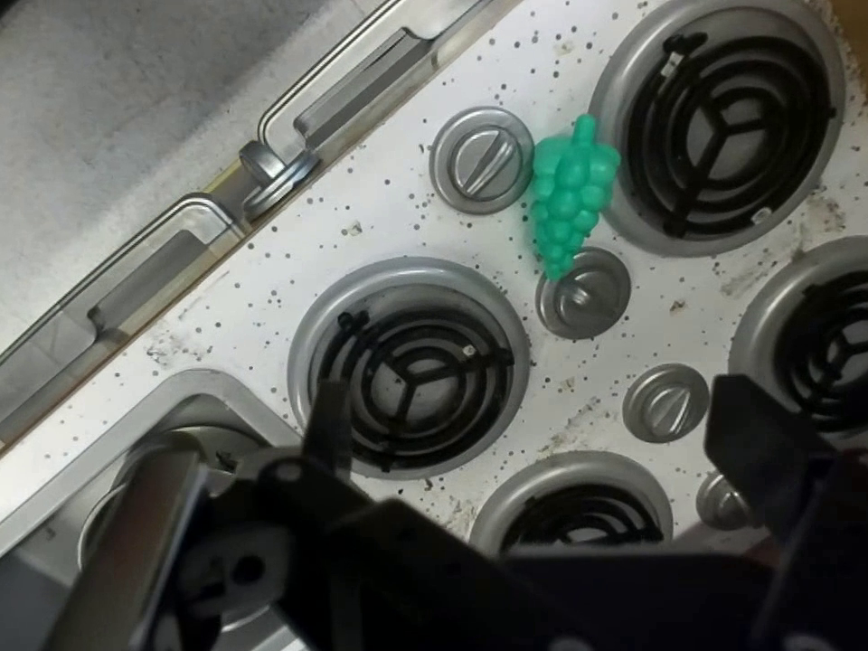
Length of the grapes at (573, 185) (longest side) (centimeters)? My estimate is 8.4 centimeters.
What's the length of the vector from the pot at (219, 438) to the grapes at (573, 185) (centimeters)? approx 25.1 centimeters
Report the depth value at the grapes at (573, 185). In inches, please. I'd say 12.4 inches.
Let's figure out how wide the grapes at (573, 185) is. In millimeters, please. About 40 millimeters across.
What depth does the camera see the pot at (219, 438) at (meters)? Maybe 0.400 meters.
